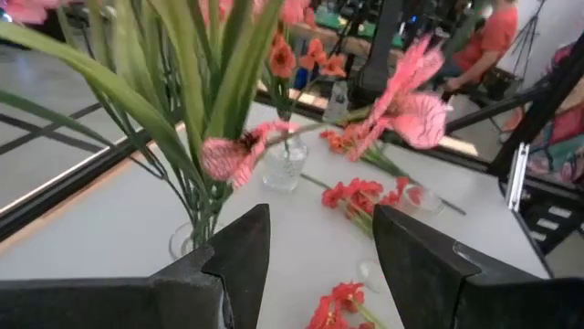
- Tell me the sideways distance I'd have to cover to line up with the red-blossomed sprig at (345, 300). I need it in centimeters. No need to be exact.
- 5cm right
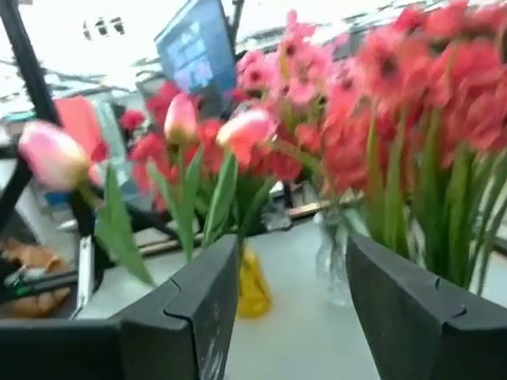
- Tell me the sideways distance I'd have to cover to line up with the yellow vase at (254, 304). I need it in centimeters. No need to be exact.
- 2cm left
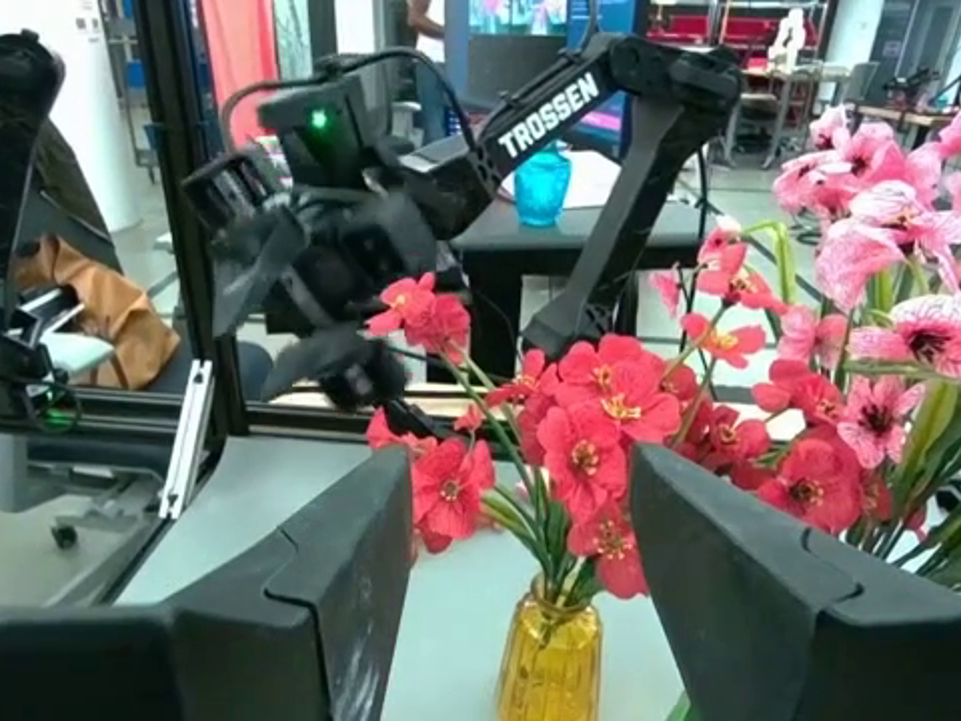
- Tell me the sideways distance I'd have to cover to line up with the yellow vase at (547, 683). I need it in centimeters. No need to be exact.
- 4cm right
